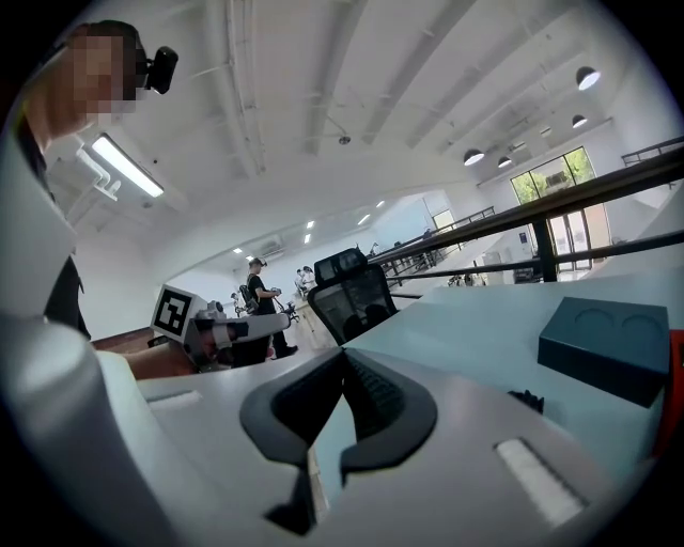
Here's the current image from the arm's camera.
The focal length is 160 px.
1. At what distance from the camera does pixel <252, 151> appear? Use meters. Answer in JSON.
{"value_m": 2.05}
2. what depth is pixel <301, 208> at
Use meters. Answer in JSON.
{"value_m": 2.94}
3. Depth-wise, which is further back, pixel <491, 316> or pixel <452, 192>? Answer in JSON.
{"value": "pixel <452, 192>"}
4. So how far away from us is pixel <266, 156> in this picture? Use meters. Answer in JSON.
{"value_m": 2.45}
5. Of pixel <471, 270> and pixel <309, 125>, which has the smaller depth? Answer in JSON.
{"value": "pixel <471, 270>"}
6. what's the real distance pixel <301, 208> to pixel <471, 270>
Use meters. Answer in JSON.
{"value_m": 2.92}
